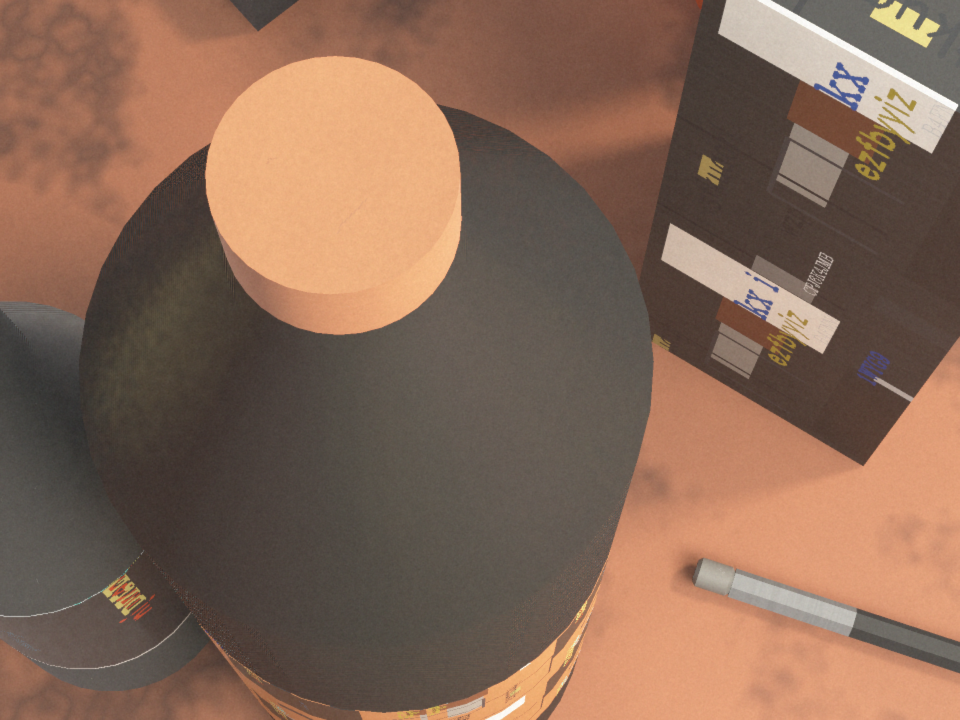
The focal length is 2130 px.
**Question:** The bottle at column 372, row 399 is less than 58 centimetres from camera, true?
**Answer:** Yes.

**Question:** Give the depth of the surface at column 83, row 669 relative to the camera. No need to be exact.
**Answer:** The camera is 51 centimetres from the surface at column 83, row 669.

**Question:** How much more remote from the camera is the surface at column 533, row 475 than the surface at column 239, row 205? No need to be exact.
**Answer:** 5 centimetres behind.

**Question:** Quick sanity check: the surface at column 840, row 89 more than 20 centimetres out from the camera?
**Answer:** Yes.

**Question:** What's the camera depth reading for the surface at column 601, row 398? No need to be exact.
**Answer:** 31 centimetres, roughly.

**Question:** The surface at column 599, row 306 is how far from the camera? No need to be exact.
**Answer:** The surface at column 599, row 306 sits about 31 centimetres away.

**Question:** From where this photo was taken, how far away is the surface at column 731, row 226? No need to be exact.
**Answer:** Close to 47 centimetres.

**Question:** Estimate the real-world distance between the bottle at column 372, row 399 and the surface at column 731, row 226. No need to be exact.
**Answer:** Somewhere around 21 centimetres.

